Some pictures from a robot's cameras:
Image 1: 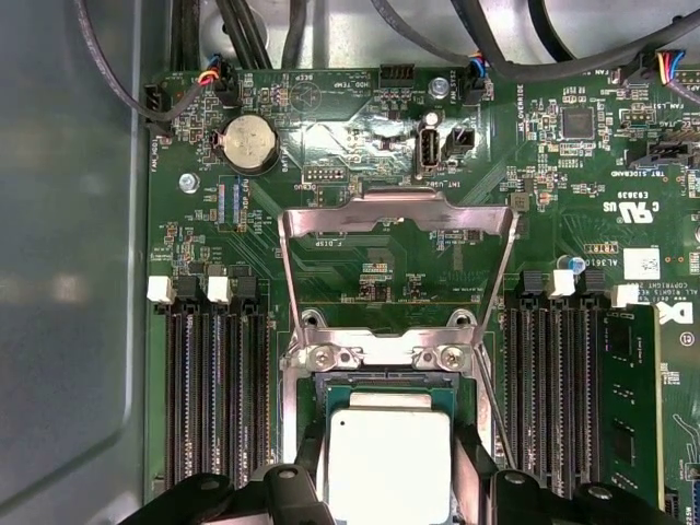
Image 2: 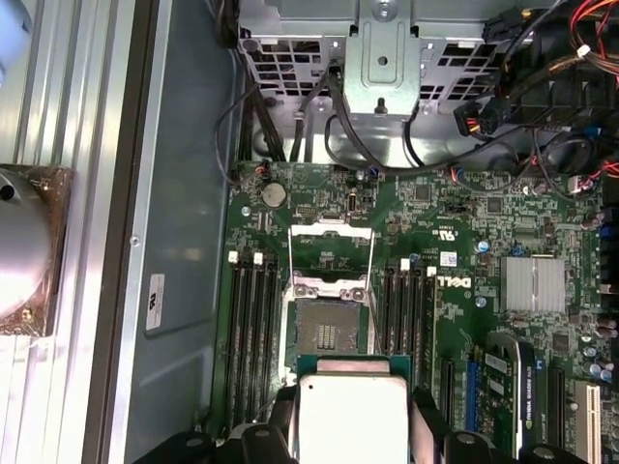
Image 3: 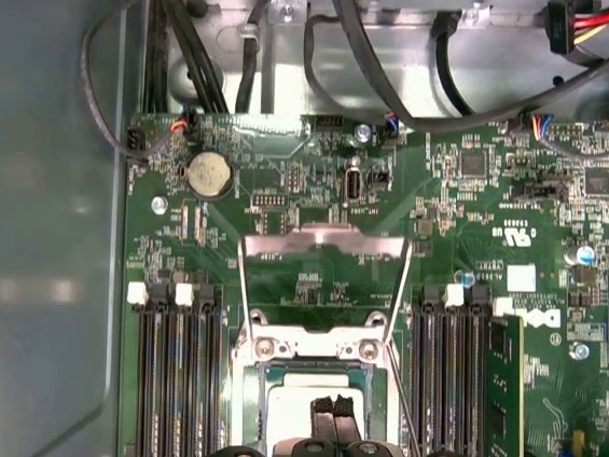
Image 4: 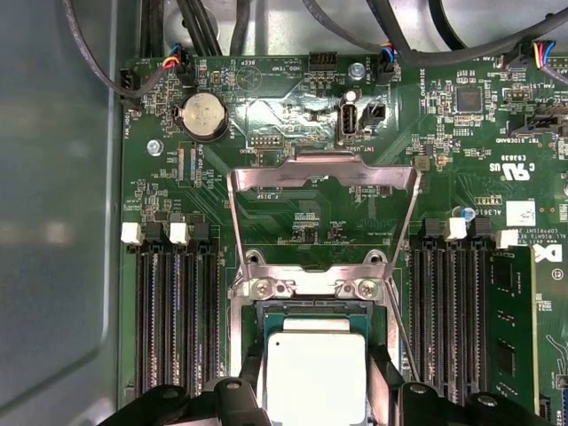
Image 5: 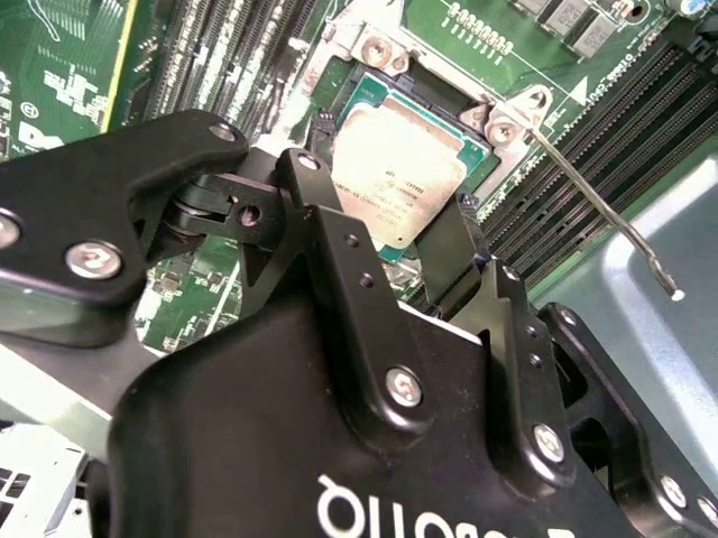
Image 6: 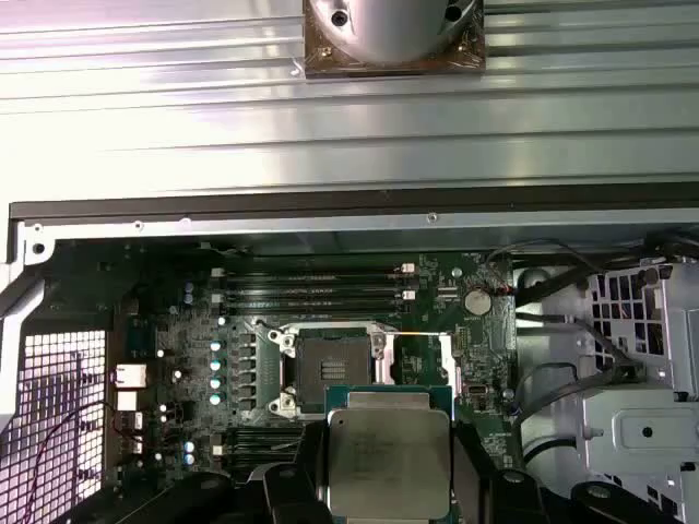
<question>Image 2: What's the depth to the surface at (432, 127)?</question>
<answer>Its depth is about 33.4 centimetres.</answer>
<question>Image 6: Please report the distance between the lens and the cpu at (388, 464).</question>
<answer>The cpu at (388, 464) sits about 15.0 centimetres away.</answer>
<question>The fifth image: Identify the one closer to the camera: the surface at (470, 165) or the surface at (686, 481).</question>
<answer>The surface at (686, 481) is nearer the lens.</answer>
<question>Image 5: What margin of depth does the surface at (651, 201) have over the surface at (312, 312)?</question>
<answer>About 8.0 centimetres.</answer>
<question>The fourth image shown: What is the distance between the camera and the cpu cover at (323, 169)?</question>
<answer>I'd say 15.5 centimetres.</answer>
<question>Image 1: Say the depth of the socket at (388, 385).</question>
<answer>It's about 15.2 centimetres away.</answer>
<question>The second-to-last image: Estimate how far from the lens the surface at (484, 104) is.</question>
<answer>I'd say 13.6 centimetres.</answer>
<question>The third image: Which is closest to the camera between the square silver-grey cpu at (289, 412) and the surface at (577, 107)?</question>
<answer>The square silver-grey cpu at (289, 412) is closer to the camera.</answer>
